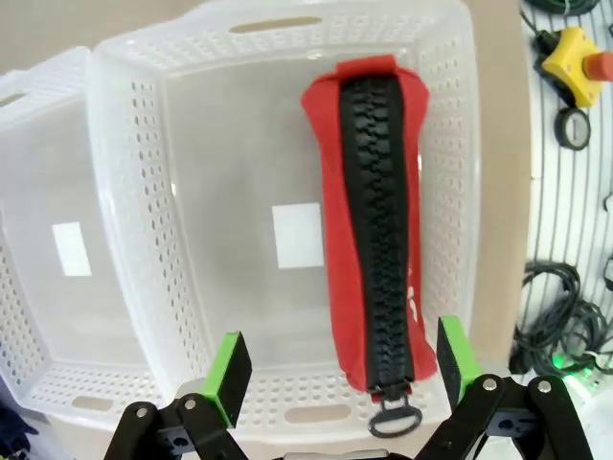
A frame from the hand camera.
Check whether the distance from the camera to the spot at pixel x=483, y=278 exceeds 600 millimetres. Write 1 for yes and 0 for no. 0
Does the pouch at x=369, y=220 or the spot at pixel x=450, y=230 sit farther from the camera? the spot at pixel x=450, y=230
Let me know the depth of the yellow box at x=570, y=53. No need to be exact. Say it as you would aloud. two hundred eighty millimetres
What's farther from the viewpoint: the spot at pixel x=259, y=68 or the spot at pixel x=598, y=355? the spot at pixel x=598, y=355
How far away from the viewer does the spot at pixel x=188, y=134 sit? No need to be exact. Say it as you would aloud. two hundred thirty-eight millimetres
